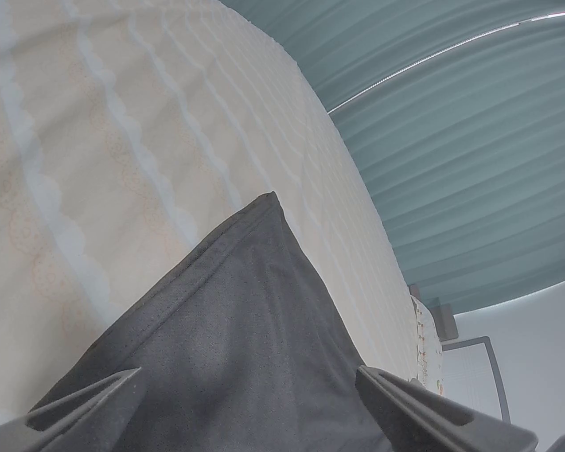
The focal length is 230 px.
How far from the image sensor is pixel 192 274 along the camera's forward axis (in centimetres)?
14.4

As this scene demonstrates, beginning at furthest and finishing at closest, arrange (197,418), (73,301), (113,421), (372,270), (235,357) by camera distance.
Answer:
(372,270), (235,357), (197,418), (73,301), (113,421)

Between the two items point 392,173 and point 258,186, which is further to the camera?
point 392,173

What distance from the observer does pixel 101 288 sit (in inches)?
3.76

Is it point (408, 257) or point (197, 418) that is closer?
point (197, 418)

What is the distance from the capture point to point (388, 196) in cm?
146.4

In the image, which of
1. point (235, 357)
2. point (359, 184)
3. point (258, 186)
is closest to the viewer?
point (235, 357)

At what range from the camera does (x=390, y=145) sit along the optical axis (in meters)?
1.340

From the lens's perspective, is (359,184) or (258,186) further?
(359,184)

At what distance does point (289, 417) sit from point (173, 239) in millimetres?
179

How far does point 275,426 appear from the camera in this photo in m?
0.144

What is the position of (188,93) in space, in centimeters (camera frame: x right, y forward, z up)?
(-9.8, 23.0, 15.2)

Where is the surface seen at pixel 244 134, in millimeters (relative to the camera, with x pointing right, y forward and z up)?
(-47, 297, 121)

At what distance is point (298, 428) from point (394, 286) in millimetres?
826

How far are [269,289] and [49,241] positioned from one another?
0.166 meters

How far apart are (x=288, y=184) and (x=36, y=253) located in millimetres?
309

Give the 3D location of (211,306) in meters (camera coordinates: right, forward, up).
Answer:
(-0.048, 0.145, -0.054)

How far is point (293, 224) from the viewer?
0.309 meters

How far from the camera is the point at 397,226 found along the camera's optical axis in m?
1.519

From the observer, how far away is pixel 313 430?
17.9 cm

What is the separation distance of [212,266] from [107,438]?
0.124 m

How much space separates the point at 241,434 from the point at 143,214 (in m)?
0.167

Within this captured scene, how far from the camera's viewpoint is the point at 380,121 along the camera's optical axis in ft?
4.279
